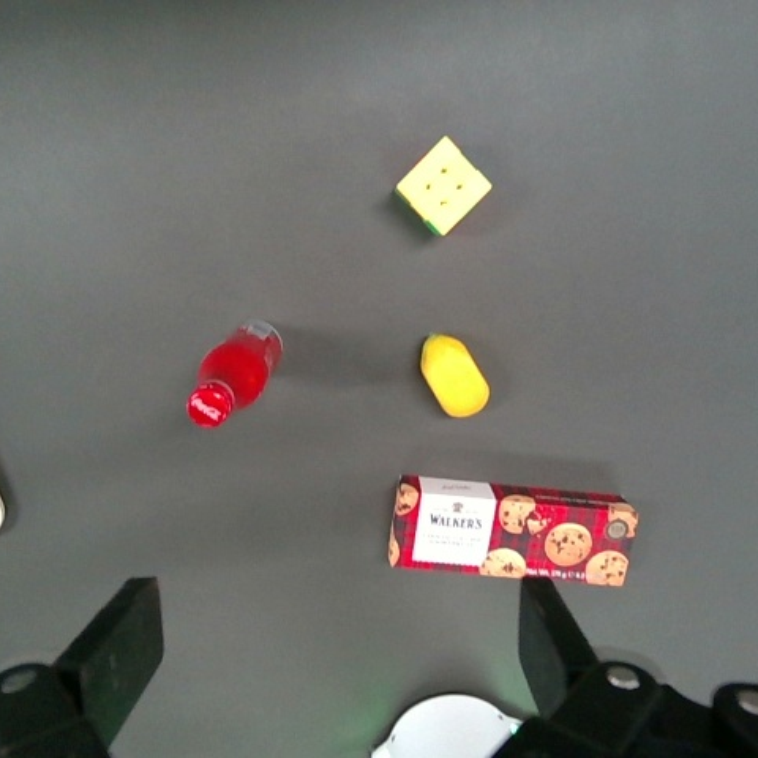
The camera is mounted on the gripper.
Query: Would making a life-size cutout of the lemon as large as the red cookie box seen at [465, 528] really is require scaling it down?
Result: No.
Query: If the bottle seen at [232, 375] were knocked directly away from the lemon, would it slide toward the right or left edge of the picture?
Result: Left.
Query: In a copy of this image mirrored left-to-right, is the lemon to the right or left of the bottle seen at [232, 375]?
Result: Left.
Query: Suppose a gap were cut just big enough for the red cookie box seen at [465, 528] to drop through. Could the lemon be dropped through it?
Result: Yes.
